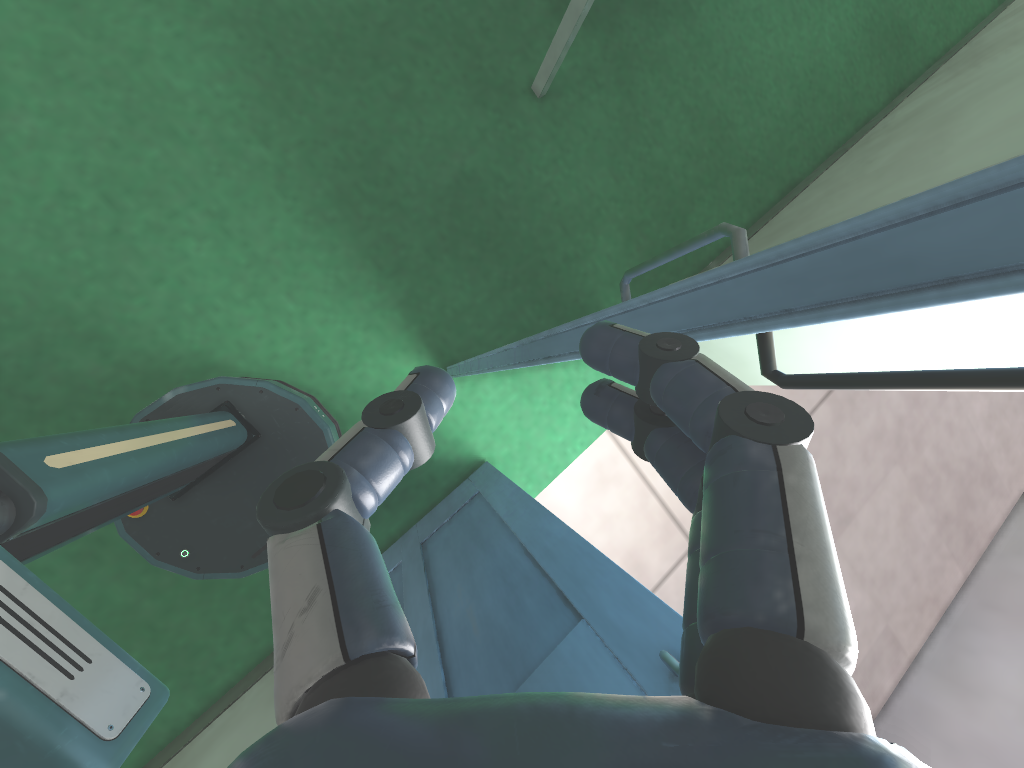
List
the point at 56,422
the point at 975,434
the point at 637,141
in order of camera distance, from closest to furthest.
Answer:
the point at 56,422 < the point at 637,141 < the point at 975,434

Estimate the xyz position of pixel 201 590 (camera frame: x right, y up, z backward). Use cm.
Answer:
(-94.7, -63.0, -121.1)

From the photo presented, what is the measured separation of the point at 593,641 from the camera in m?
0.520

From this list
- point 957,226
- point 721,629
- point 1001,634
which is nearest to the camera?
point 721,629

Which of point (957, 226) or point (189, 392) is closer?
point (957, 226)

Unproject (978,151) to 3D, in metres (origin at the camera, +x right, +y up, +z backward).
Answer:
(1.172, 0.584, -0.997)

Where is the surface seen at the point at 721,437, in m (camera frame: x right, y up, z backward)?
(0.038, -0.010, -0.071)

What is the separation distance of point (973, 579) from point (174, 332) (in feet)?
13.055

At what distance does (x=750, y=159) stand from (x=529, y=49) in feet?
3.634

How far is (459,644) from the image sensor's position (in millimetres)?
702

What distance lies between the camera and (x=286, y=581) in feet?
0.209

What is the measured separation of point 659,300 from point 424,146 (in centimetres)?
143.3

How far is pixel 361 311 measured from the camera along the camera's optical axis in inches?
53.02

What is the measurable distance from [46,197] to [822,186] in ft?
8.723

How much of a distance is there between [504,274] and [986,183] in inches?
55.91

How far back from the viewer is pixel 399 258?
4.539 ft

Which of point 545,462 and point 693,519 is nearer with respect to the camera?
point 693,519

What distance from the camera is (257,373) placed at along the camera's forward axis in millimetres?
1257

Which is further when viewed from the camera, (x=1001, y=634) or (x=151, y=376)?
(x=1001, y=634)

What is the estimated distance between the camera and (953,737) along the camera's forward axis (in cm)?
183.7

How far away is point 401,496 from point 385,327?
1.931 feet

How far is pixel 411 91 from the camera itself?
1399mm

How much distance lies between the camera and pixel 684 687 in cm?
6.0
